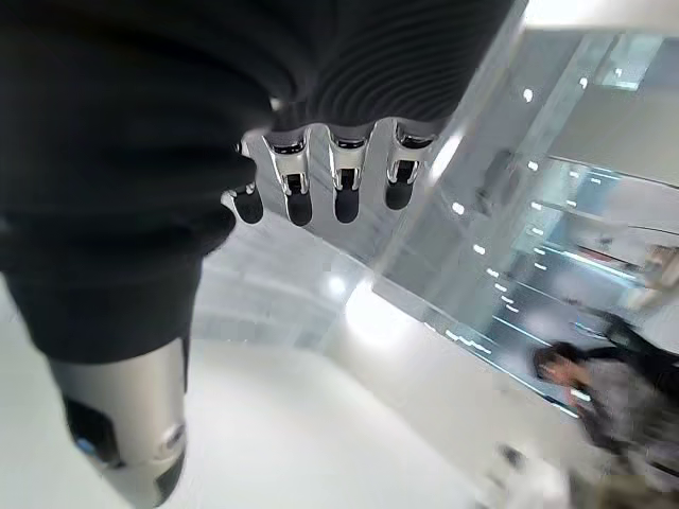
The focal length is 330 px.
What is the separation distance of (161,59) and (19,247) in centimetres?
3.2

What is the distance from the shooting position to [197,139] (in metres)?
0.050

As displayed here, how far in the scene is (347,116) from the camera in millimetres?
76

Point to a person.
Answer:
[595, 403]

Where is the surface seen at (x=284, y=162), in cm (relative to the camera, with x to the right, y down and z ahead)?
(-1.8, -5.3, 16.0)

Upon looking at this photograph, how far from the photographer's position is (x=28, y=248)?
46mm

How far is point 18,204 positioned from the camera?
43mm

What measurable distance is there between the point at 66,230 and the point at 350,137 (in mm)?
102

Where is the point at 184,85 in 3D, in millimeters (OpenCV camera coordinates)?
(-18, -24, 43)

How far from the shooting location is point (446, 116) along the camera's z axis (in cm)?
8.3

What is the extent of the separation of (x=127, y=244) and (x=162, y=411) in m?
0.031

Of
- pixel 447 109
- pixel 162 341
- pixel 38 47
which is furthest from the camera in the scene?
pixel 447 109

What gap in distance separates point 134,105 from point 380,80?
0.049m

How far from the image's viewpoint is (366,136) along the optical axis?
136 millimetres

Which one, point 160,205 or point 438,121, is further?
point 438,121

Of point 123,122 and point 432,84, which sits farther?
point 432,84

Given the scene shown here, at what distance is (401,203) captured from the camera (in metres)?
0.167

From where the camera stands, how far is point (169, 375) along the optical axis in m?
0.060
